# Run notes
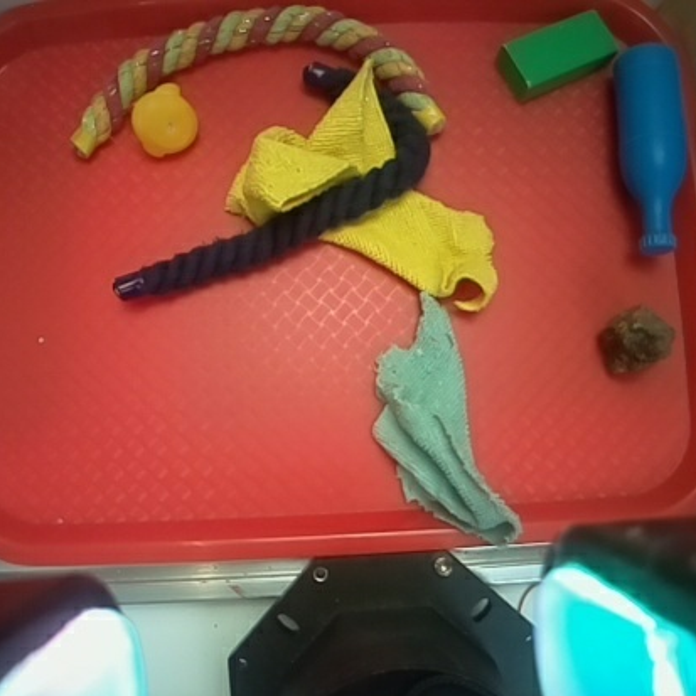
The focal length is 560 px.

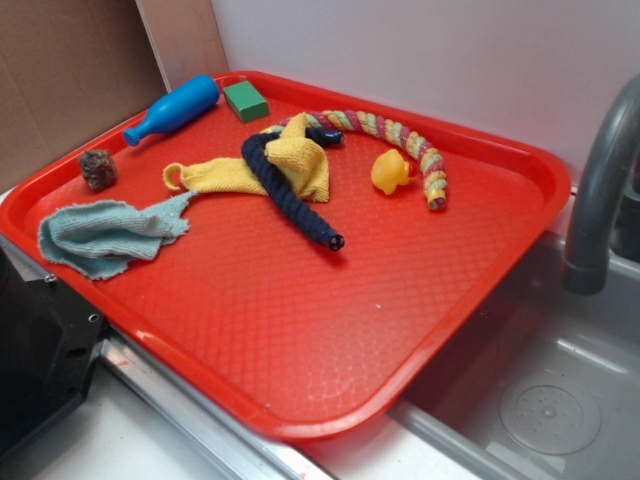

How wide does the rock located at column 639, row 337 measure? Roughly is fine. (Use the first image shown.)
~0.04 meters

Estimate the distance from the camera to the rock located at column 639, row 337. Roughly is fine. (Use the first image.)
~0.26 meters

